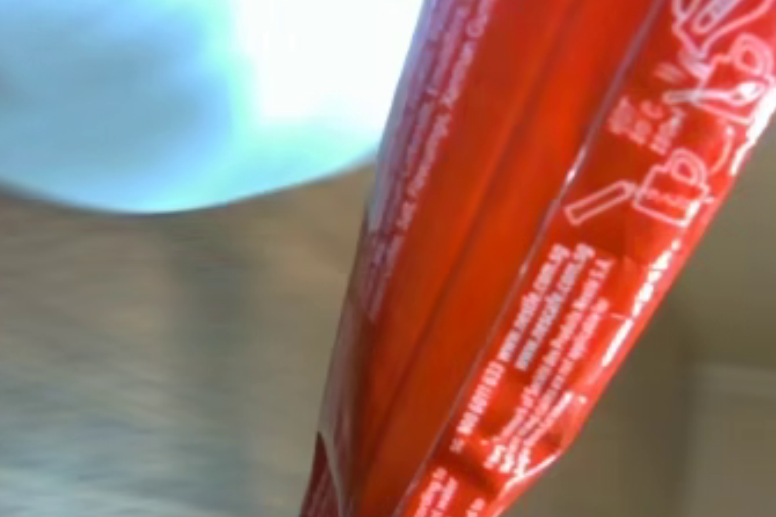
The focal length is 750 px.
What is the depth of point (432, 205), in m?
0.065
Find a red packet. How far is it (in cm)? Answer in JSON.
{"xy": [624, 17], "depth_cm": 5.3}
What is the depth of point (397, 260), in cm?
6.9
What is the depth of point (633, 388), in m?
0.432
